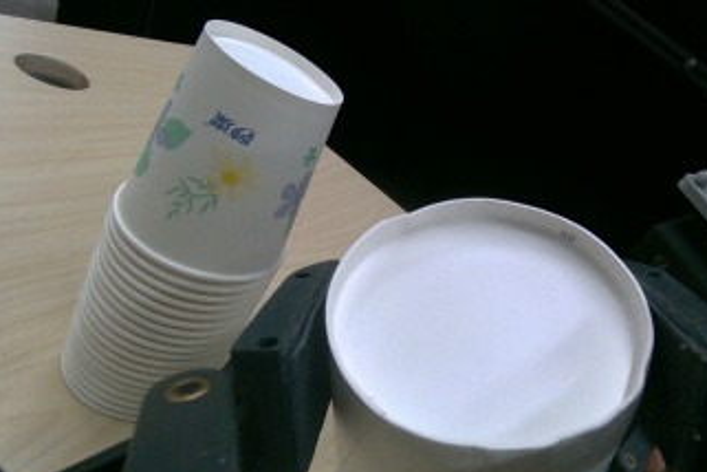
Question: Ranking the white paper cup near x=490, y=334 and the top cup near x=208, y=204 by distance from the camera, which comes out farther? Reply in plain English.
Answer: The top cup is further away.

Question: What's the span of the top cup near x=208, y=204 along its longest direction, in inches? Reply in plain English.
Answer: It's 3.8in long.

